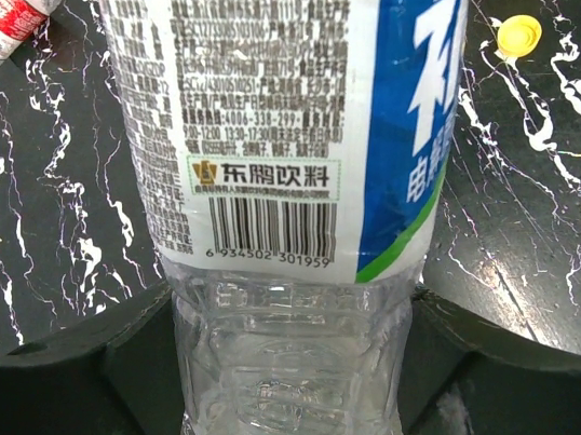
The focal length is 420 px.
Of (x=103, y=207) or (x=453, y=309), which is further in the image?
(x=103, y=207)

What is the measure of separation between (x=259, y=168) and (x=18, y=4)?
583mm

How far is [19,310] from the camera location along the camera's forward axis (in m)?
0.48

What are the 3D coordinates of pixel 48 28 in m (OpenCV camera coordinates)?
(-0.310, -0.242, 0.537)

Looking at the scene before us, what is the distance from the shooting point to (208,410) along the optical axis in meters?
0.11

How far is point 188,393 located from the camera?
11.1 cm

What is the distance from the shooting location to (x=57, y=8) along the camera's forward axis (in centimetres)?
53.7

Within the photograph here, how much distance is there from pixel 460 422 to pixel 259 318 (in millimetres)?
43

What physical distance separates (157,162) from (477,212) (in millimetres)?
305

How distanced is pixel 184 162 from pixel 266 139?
14mm

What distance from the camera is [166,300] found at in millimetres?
107

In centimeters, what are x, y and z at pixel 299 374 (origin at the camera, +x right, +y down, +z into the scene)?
(0.2, 3.6, 9.7)

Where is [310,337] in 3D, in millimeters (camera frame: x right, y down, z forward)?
(4, 26, 92)

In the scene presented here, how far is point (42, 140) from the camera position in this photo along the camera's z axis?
508 mm

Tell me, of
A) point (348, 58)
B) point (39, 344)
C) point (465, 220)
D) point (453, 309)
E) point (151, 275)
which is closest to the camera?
point (348, 58)

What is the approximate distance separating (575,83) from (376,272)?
1.077ft

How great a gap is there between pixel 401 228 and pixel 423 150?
0.01m

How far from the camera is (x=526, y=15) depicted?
0.33 meters

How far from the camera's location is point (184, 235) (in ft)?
0.25

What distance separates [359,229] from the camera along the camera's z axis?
7.3cm

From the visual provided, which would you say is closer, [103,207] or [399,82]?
[399,82]

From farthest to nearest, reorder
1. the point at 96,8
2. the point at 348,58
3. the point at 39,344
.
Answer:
the point at 96,8 > the point at 39,344 > the point at 348,58

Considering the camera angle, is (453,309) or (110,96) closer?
(453,309)
